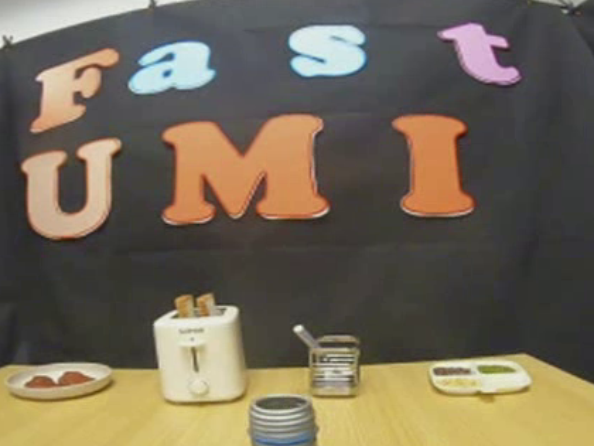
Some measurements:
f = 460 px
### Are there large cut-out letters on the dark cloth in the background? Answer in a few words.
Yes, there are

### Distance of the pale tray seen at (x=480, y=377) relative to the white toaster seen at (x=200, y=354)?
approximately 45.4 cm

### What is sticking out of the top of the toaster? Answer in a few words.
Two slices of bread

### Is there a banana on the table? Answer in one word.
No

